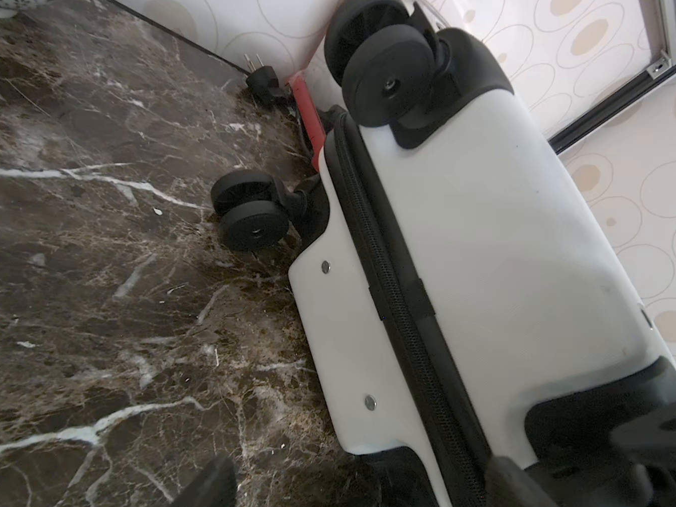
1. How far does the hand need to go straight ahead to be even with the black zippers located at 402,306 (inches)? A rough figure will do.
5
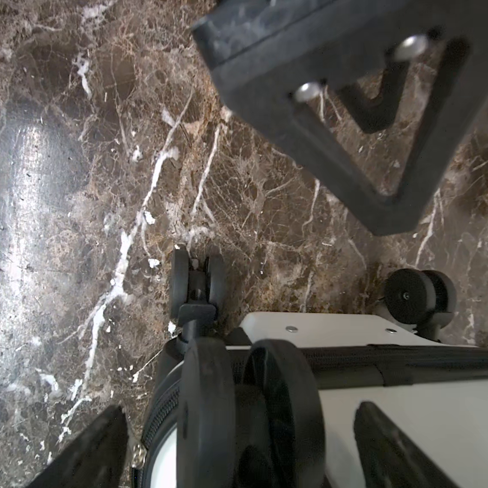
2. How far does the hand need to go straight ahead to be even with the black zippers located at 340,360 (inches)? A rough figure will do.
3
